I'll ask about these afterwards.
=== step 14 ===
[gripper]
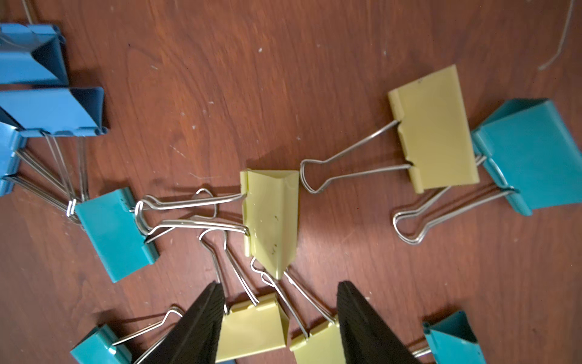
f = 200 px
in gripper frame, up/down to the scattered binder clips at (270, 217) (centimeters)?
2.4 centimetres up
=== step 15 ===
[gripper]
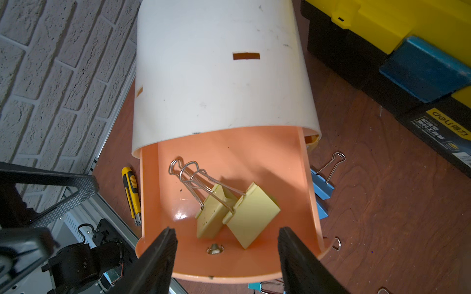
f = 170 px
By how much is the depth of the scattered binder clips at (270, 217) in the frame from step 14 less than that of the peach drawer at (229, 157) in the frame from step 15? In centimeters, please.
8.3 centimetres
